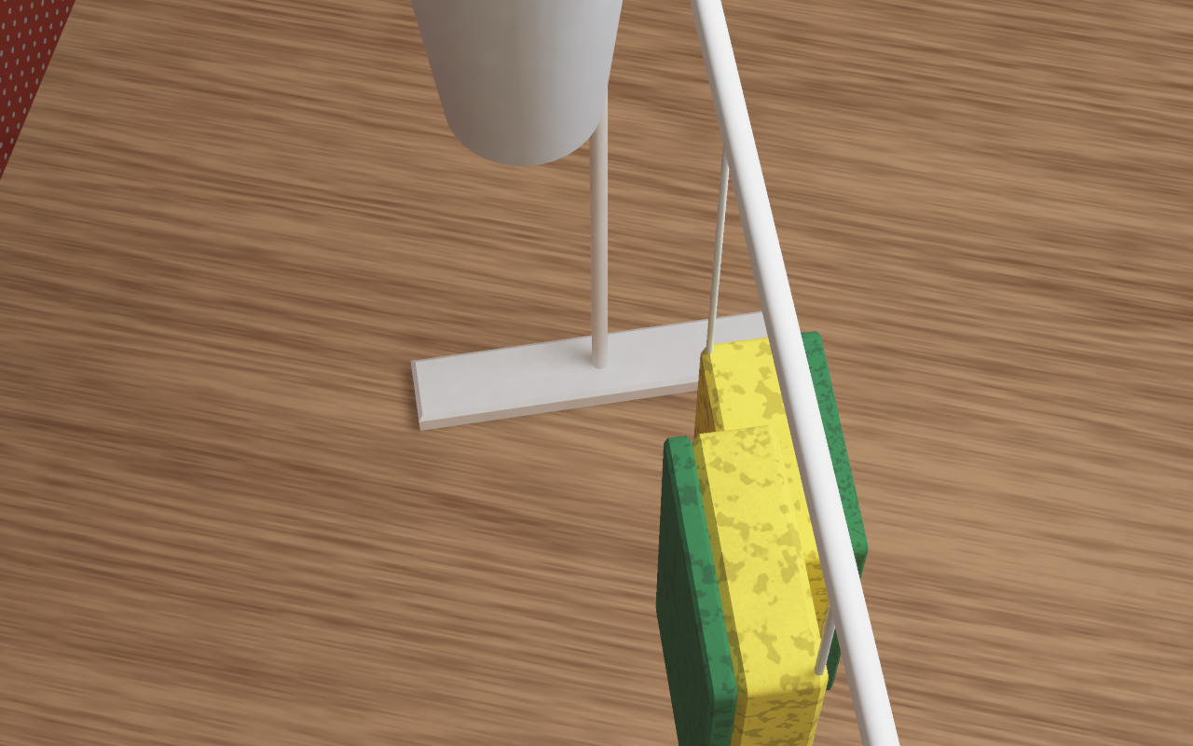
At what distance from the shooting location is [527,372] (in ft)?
2.992

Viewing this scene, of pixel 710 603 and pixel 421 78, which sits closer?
pixel 710 603

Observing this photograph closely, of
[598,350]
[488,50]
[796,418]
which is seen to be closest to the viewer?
[796,418]

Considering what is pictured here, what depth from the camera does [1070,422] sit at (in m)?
0.913

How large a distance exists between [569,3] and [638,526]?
1.268 ft

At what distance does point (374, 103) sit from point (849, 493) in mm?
522

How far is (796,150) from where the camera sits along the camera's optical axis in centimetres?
98.2

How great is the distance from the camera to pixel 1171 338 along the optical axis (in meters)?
0.932

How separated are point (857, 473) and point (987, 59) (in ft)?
0.755

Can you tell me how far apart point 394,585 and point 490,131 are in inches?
12.92

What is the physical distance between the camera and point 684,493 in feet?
1.519

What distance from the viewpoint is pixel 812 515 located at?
1.329 feet

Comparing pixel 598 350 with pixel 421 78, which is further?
pixel 421 78

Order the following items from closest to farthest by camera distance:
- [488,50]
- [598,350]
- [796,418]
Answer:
[796,418]
[488,50]
[598,350]

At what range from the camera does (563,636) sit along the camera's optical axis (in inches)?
34.10

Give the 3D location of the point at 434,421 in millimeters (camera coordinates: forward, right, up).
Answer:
(905, -69, -21)

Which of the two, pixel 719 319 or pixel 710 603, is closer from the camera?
pixel 710 603

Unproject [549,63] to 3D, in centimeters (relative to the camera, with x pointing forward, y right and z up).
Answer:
(56.0, -1.2, 8.1)

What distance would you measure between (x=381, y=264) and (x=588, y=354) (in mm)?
108

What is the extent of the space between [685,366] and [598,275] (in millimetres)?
85

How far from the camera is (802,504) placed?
524 millimetres

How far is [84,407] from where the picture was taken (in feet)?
3.013

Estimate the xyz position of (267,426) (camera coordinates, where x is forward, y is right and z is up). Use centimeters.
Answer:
(91.3, -14.1, -2.3)
